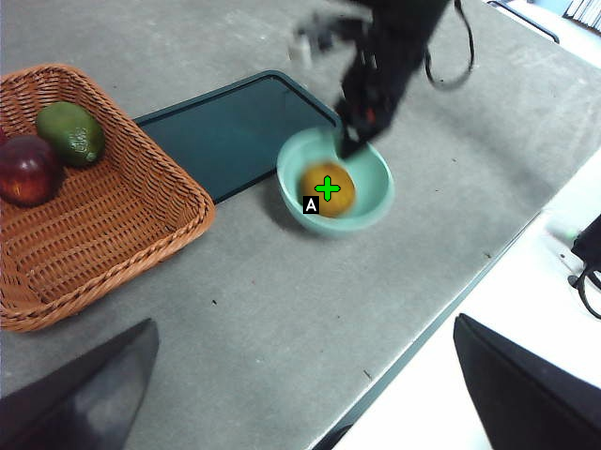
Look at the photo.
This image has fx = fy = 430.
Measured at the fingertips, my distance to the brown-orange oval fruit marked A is 0.342 meters.
